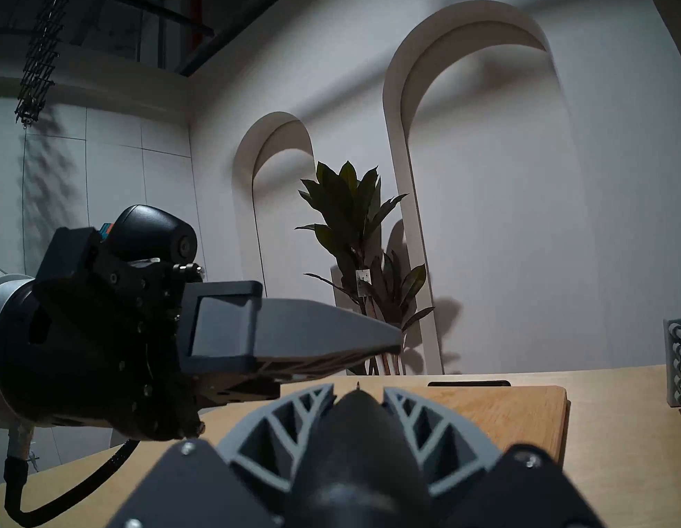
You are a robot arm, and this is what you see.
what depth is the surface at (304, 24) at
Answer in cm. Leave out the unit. 203.5
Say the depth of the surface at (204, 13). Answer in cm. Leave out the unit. 336.3
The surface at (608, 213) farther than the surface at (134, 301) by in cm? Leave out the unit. 101.0
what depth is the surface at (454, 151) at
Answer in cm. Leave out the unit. 167.8
